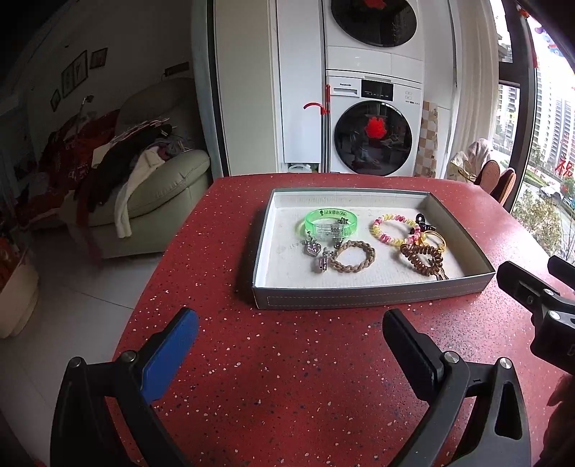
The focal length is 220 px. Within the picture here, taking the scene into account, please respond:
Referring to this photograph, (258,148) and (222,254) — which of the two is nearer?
(222,254)

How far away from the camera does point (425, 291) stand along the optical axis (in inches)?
7.69

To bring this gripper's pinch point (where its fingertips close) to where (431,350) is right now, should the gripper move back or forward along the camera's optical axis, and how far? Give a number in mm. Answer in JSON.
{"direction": "back", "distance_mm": 65}

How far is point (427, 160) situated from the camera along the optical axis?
121.2 cm

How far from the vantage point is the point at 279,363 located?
17.4cm

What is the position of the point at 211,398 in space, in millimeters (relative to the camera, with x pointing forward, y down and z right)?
(147, 129, -66)

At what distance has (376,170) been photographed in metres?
1.269

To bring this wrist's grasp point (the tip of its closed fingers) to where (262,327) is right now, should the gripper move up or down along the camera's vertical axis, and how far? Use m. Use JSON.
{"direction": "down", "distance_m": 0.045}

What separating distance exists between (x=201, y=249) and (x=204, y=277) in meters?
0.062

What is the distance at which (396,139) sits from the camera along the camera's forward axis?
1123 mm

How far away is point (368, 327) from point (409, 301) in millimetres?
57

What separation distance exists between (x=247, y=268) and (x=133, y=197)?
847 mm

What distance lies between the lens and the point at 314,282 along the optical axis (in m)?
0.241

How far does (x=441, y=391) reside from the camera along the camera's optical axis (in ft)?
0.152

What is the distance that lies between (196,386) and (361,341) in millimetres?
156

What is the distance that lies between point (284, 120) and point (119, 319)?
4.640 feet

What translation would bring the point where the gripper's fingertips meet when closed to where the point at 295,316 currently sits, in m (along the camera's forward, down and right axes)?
(0.081, 0.035, 0.006)

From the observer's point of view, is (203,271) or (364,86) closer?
(203,271)

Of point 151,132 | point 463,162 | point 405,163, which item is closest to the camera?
point 463,162

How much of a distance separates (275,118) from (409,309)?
3.231 ft

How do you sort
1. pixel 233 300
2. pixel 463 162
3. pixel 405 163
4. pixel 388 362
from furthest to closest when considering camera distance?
pixel 405 163 → pixel 463 162 → pixel 233 300 → pixel 388 362

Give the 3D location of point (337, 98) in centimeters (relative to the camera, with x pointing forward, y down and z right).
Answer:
(102.4, -82.6, 26.8)

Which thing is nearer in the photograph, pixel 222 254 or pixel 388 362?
pixel 388 362

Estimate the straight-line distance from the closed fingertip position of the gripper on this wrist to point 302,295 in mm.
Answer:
70

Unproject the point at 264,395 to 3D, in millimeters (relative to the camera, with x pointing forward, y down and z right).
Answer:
(150, 122, -21)

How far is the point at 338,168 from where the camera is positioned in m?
1.301

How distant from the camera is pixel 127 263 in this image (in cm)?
108.9
